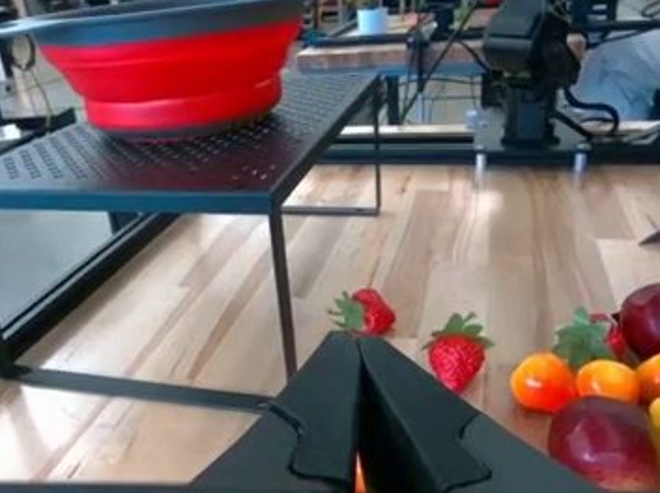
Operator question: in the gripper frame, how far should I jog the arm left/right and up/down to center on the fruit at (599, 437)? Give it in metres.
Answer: It's 0.123 m to the right and 0.109 m down.
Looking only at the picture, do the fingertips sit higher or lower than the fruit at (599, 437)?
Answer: In the picture, the fingertips appear higher than the fruit at (599, 437).
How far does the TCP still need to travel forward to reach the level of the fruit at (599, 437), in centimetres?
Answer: Close to 13.2 cm.
